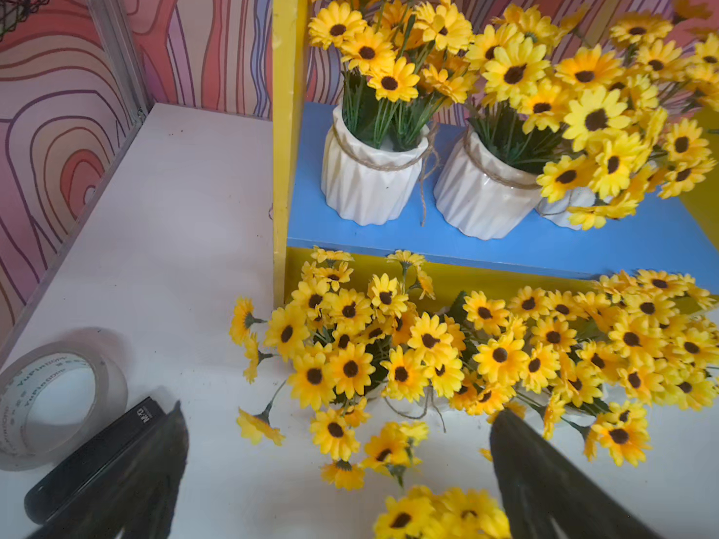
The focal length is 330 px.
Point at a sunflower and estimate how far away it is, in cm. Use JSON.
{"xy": [337, 23], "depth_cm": 21.9}
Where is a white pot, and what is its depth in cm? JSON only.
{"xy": [483, 205], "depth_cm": 29.6}
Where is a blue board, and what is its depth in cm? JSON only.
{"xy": [658, 240], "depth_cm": 36.9}
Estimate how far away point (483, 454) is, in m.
0.346
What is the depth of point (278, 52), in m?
0.168
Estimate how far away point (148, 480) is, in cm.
7.6
